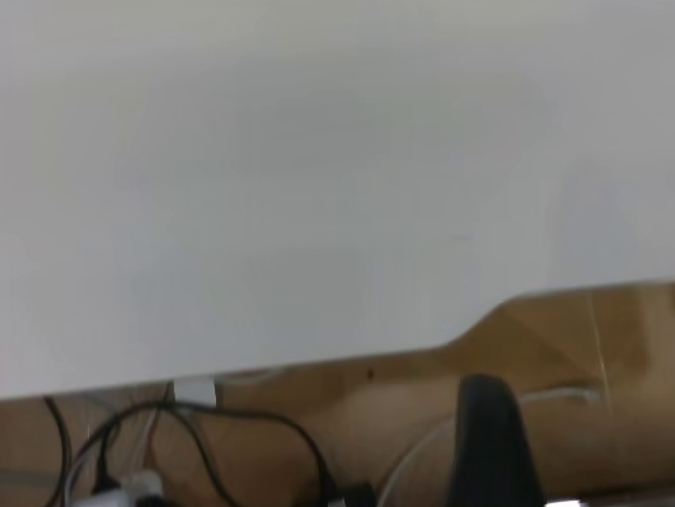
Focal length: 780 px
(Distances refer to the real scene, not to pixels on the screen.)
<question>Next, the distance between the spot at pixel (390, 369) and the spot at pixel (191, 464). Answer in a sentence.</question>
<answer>Measured point to point, the spot at pixel (390, 369) and the spot at pixel (191, 464) are 340 mm apart.</answer>
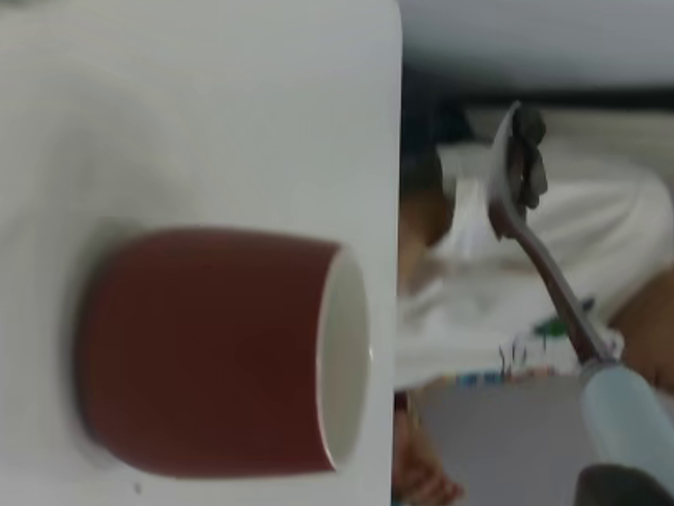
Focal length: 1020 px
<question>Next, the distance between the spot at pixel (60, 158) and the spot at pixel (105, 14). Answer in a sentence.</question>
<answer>Measured point to point, the spot at pixel (60, 158) and the spot at pixel (105, 14) are 63 mm apart.</answer>
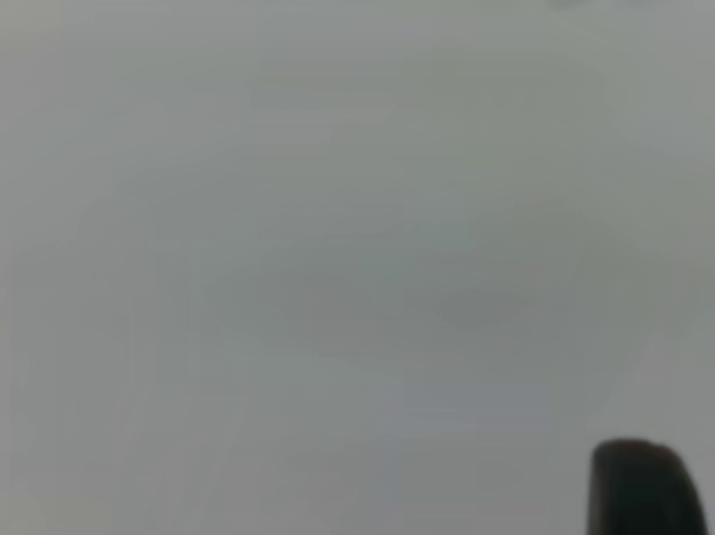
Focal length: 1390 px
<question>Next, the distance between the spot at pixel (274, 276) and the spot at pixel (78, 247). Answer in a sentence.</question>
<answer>Measured point to point, the spot at pixel (274, 276) and the spot at pixel (78, 247) are 74 mm apart.</answer>
